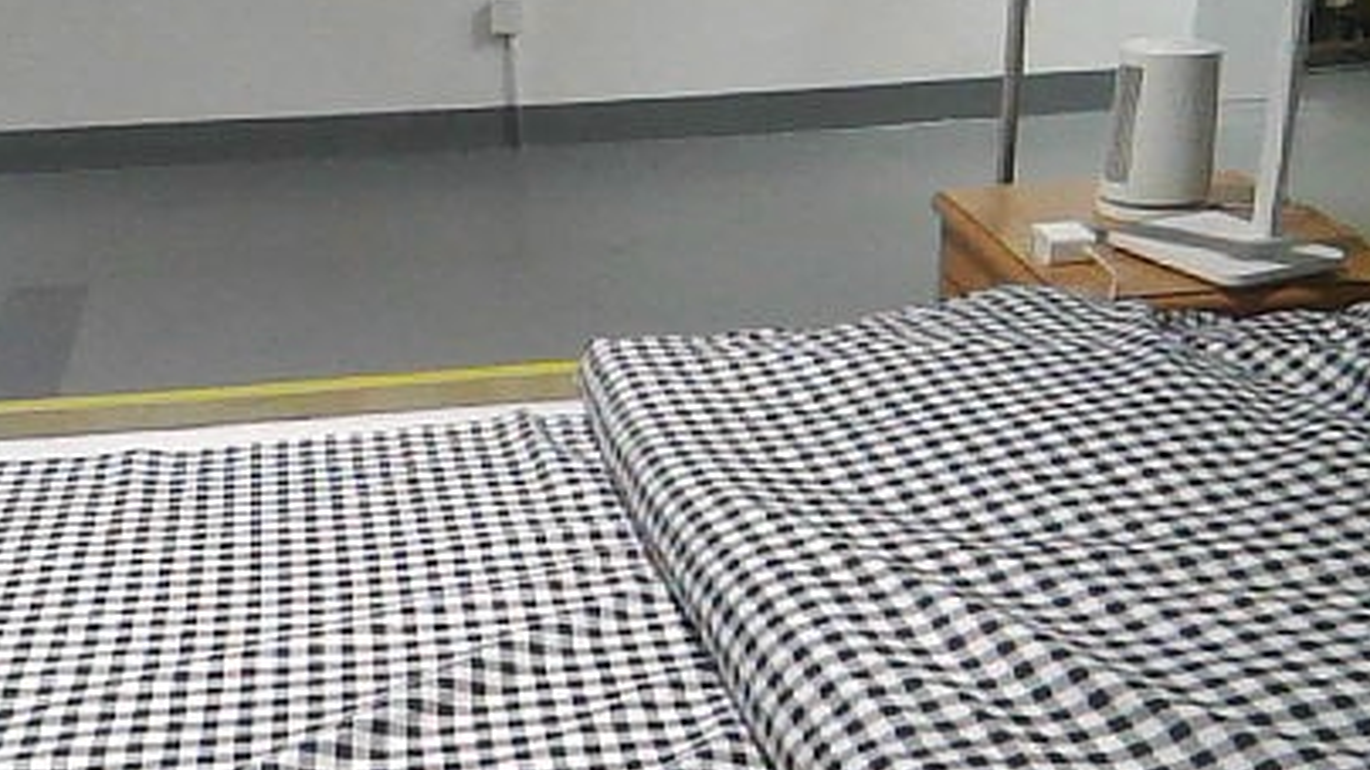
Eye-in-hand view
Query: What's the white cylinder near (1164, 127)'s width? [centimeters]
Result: 11.4cm
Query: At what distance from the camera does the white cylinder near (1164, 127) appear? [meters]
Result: 1.944m
